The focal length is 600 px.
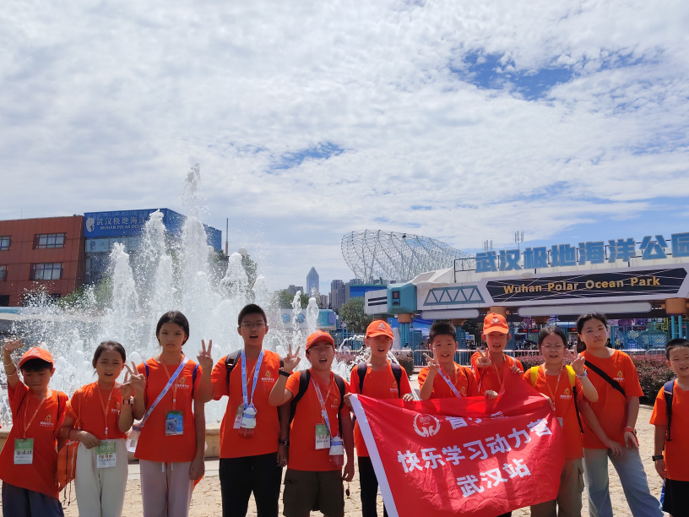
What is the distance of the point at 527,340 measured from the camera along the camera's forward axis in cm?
3357

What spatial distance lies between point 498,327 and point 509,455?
0.97 metres

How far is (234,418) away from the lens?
4.12 meters

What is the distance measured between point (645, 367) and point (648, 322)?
28.1m

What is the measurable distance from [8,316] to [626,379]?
21260mm

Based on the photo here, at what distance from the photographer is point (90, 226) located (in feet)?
175

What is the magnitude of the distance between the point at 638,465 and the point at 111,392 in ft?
12.4

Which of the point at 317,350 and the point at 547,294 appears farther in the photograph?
the point at 547,294

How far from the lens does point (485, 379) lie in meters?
4.66

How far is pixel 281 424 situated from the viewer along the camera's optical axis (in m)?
4.24

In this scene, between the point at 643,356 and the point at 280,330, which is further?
the point at 280,330

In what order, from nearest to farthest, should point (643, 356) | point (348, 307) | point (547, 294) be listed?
point (643, 356)
point (547, 294)
point (348, 307)

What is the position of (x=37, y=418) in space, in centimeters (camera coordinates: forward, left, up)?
(399, 204, -107)

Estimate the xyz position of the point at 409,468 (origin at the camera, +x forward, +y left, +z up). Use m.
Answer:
(3.97, -0.44, -1.42)

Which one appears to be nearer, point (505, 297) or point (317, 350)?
point (317, 350)

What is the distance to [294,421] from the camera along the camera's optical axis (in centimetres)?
423

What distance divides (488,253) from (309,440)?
2754 cm

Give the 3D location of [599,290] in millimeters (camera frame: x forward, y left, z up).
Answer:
(27202, -11827, -1478)

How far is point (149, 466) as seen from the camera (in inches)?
157

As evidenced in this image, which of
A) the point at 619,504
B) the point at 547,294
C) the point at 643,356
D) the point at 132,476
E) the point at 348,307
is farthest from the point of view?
the point at 348,307

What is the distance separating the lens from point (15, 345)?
400 centimetres

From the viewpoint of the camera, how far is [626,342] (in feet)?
106

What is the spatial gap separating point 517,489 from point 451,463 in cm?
48
